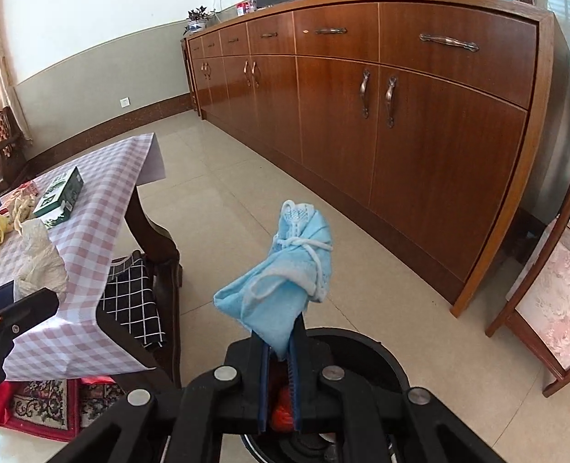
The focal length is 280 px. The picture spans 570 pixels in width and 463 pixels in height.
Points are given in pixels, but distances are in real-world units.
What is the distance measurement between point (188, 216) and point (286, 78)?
2.211 feet

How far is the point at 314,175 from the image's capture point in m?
1.098

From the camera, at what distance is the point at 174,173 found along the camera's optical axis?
1.438 metres

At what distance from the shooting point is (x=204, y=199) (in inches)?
46.92

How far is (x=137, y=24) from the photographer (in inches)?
71.49

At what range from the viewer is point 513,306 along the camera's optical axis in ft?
1.640

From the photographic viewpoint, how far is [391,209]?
0.777 m

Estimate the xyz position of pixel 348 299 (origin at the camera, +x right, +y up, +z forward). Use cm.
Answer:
(17.5, -18.6, 74.2)

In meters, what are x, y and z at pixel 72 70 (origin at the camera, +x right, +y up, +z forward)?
(-1.933, 1.539, 1.717)

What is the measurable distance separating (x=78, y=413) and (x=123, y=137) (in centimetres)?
250.2

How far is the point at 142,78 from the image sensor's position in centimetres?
216.5

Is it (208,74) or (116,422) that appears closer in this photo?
(116,422)

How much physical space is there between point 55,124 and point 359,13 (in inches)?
110.21

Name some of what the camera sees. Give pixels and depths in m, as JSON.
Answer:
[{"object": "bundled blue mask", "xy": [285, 282], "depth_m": 0.105}]

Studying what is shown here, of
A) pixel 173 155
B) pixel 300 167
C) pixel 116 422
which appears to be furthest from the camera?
pixel 173 155

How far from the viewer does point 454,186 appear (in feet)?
1.821

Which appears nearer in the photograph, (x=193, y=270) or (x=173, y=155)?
(x=193, y=270)

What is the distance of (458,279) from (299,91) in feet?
2.637
